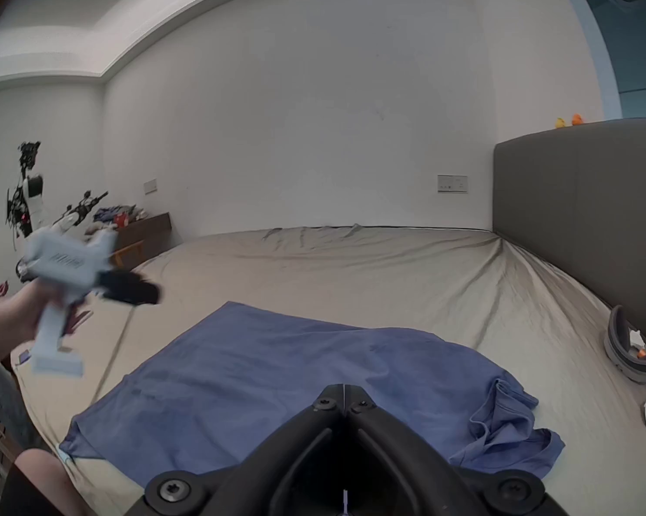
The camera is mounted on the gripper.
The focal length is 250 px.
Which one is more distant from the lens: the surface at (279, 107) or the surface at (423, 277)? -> the surface at (279, 107)
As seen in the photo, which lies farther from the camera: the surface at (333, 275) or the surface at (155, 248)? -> the surface at (155, 248)
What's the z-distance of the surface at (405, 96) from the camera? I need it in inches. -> 44.7 inches
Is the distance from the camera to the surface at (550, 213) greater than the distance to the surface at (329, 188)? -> no
